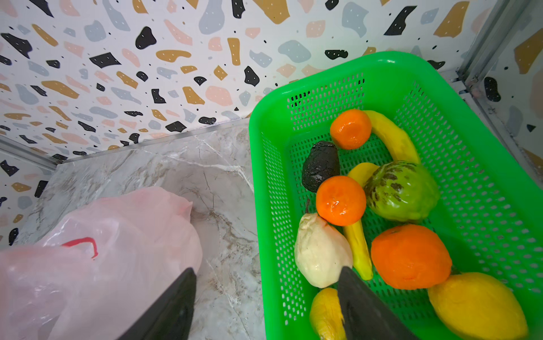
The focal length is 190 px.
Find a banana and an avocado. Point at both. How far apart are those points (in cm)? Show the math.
Banana: at (393, 138), depth: about 29.1 cm
Avocado: at (320, 164), depth: about 28.0 cm
Gap across the image: about 12.0 cm
Depth gap = 29.1 - 28.0 = 1.1 cm
Distance = sqrt(gap across the image^2 + depth gap^2) = sqrt(12.0^2 + 1.1^2) = 12.1 cm
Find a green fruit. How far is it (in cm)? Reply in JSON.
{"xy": [402, 191], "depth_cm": 21.4}
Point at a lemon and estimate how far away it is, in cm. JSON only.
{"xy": [476, 305], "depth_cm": 17.2}
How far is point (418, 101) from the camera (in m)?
0.267
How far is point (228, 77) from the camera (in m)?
0.397
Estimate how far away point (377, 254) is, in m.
0.216
